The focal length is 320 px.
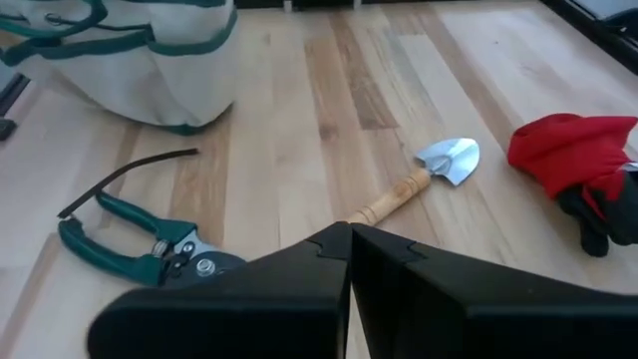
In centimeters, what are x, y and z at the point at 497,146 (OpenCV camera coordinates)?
(17.6, -3.5, 31.6)

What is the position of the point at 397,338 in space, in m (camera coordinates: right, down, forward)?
(0.017, 0.034, 0.069)

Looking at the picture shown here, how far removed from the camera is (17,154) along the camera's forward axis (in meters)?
0.297

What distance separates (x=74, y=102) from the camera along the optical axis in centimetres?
34.3

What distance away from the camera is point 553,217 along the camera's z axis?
0.265 m

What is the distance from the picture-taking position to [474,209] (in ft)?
0.880

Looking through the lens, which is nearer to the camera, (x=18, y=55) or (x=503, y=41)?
(x=18, y=55)

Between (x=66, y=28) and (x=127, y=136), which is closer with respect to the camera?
(x=66, y=28)

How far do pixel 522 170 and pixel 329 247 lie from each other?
11.33 inches

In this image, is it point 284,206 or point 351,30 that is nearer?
point 284,206

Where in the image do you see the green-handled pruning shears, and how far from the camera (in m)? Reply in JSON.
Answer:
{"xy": [150, 244], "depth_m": 0.240}

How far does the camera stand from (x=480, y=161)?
0.304m

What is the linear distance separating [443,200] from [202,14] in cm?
23.6

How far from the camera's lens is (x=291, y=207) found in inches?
10.47

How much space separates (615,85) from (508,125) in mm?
173

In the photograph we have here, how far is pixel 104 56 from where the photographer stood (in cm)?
23.8

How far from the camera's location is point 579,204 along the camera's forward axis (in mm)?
235

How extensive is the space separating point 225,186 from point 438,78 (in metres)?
0.279
